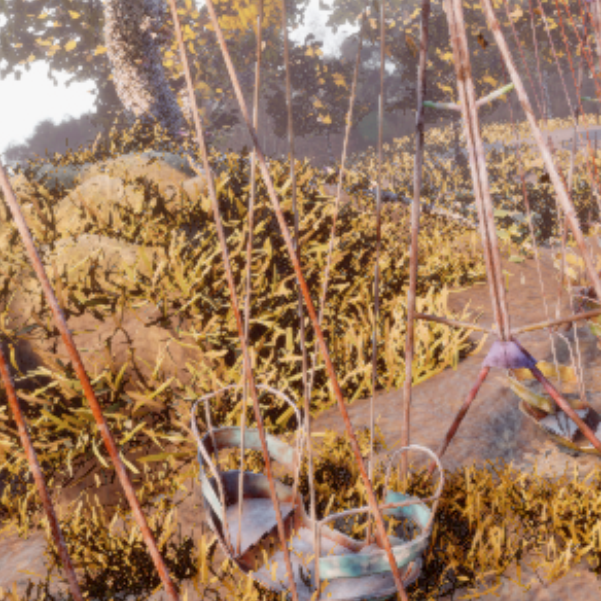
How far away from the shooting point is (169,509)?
8.48 m

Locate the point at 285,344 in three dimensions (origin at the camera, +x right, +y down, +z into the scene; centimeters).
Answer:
(-23, 74, 1249)

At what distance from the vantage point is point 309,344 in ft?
37.7

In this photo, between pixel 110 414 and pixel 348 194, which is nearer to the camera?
pixel 110 414

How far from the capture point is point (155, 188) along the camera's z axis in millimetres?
13466

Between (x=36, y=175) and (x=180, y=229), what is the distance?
5036 mm

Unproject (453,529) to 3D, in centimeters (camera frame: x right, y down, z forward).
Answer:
(155, 222, 673)

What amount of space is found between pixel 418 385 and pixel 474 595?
16.8ft

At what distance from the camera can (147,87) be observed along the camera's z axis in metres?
22.1

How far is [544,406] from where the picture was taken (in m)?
7.77

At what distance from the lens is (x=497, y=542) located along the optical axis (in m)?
6.23

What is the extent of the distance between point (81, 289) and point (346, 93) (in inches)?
1744

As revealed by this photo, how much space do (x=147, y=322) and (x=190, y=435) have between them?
7.06 feet

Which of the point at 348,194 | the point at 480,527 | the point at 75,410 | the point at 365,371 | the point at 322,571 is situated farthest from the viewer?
the point at 348,194

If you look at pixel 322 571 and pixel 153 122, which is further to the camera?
pixel 153 122

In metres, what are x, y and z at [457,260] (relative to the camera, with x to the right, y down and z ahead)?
(4.13, -1.10, 16.78)

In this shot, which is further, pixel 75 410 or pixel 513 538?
pixel 75 410

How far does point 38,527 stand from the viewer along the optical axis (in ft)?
30.4

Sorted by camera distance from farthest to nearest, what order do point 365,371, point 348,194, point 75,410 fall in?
1. point 348,194
2. point 365,371
3. point 75,410

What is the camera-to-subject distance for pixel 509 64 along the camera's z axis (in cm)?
565

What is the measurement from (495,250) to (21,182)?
12.3 metres

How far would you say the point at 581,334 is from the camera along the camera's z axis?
1192cm

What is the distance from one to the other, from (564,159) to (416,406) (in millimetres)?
39266
